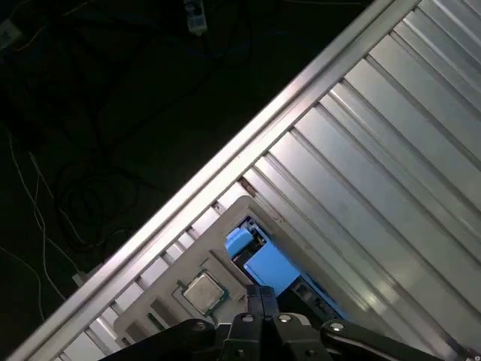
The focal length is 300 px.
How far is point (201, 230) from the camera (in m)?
0.327
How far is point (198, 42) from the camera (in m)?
1.178
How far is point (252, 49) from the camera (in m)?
1.178
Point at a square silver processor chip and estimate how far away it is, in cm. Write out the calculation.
Pixel: (204, 293)
Edges: (192, 281), (216, 305)
Span in the image = √((216 - 192)² + (305 - 281)²) = 34 px
Real span ≈ 3.5 cm
Depth = focal length × real span / span in the image = 300 × 3.5 / 34 = 30.9 cm
